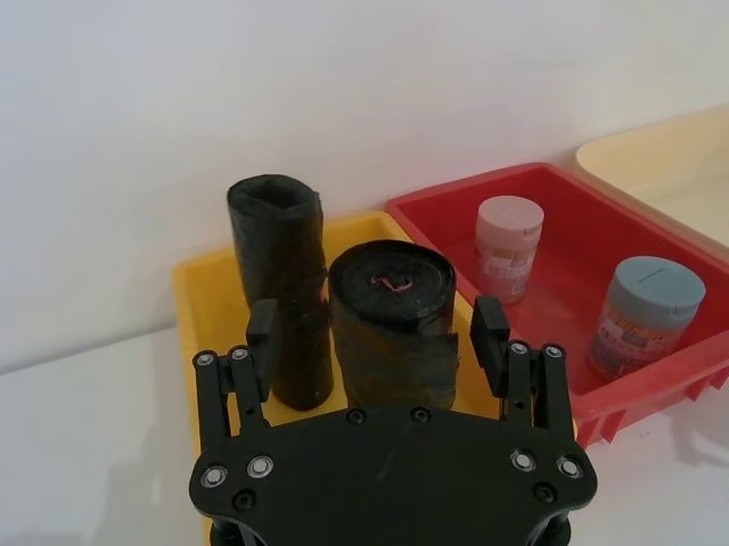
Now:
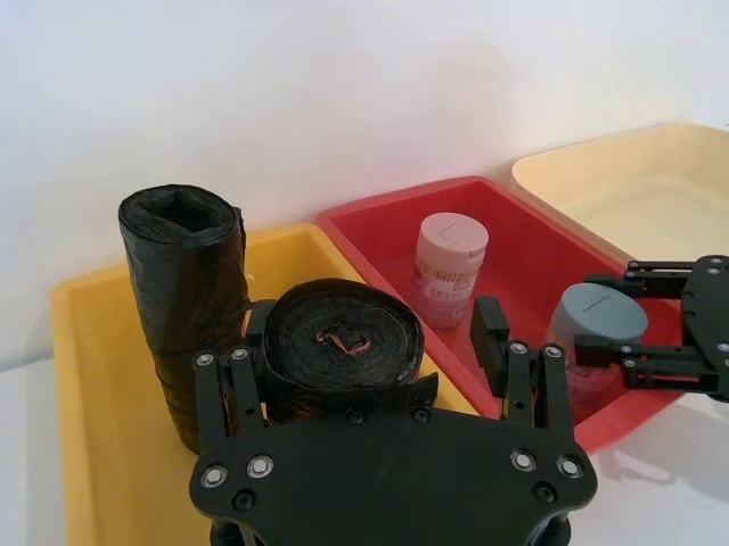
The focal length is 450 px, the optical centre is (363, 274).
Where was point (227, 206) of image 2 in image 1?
[308, 189]
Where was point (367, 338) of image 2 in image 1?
[410, 280]
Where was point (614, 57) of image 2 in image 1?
[684, 31]
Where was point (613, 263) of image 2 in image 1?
[675, 238]
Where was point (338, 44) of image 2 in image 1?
[399, 51]
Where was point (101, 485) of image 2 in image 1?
hidden
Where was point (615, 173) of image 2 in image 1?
[694, 151]
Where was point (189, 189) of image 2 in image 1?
[279, 177]
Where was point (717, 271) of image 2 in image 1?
out of view
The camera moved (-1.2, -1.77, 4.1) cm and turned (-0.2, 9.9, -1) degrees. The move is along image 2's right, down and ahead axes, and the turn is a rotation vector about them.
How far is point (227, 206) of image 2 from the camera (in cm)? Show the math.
Match in image 1: (308, 189)
Lens distortion: small
Corrected for the turn = (308, 189) rotated by (0.2, -9.9, 1) degrees = (228, 183)
Parallax in y = 183 - 206 = -23 px
Pixels from centre = 183 - 274 = -91 px
Depth = (focal length × move down - pixels from centre × move ahead) / parallax = (450 × (-1.77) - (-91) × 4.1) / (-23) = (-796.5 - (-373.1)) / (-23) = -423.4 / (-23) = 18.4 cm
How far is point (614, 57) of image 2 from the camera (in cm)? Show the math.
Match in image 1: (684, 31)
Lens distortion: small
Corrected for the turn = (684, 31) rotated by (0.2, -9.9, 1) degrees = (583, 57)
Parallax in x = 583 - 614 = -31 px
Pixels from centre = 583 - 363 = 220 px
Depth = (focal length × move right - pixels from centre × move ahead) / parallax = (450 × (-1.2) - 220 × 4.1) / (-31) = (-540 - 902) / (-31) = -1442 / (-31) = 46.5 cm
